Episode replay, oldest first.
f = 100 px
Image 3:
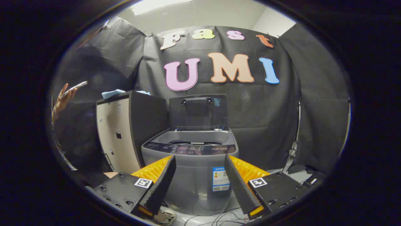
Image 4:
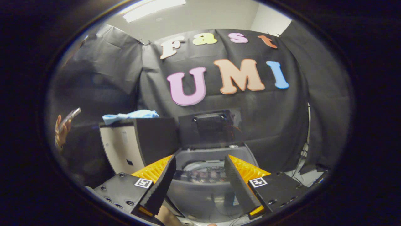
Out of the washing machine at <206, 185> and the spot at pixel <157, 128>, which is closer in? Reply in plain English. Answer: Between the washing machine at <206, 185> and the spot at pixel <157, 128>, the one more in the foreground is the washing machine at <206, 185>.
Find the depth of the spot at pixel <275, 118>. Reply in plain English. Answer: Measured from the camera, the spot at pixel <275, 118> is 0.588 metres away.
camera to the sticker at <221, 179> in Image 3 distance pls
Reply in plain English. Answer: The range from the camera to the sticker at <221, 179> in Image 3 is 0.271 metres.
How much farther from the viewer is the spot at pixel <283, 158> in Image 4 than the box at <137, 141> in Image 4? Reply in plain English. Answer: Along the depth axis, the spot at pixel <283, 158> in Image 4 lies beyond the box at <137, 141> in Image 4 by 0.319 metres.
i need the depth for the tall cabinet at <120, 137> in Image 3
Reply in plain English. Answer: In camera coordinates, the tall cabinet at <120, 137> in Image 3 has a depth of 0.322 metres.
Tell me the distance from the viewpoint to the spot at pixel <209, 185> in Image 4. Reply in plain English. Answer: From where the picture was taken, the spot at pixel <209, 185> in Image 4 is about 0.226 metres away.
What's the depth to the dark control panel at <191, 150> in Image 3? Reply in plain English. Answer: The range from the camera to the dark control panel at <191, 150> in Image 3 is 0.306 metres.
